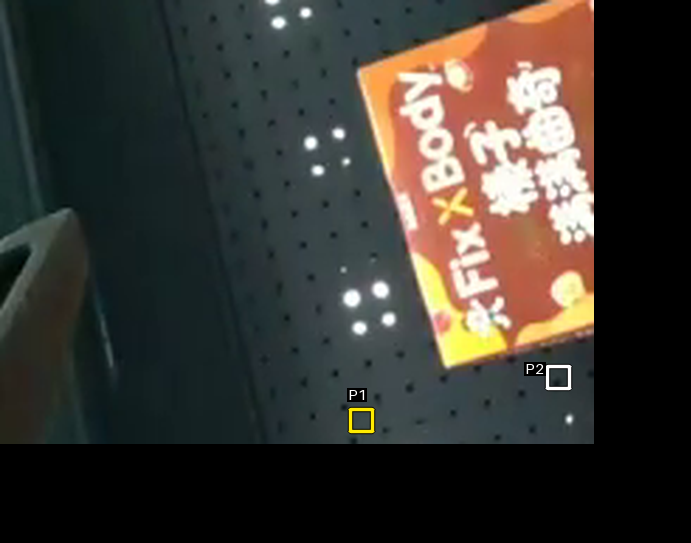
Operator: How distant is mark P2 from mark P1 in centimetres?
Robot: 13.2 cm
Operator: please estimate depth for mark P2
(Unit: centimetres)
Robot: 56.7 cm
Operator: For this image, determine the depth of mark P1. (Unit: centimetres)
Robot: 60.0 cm
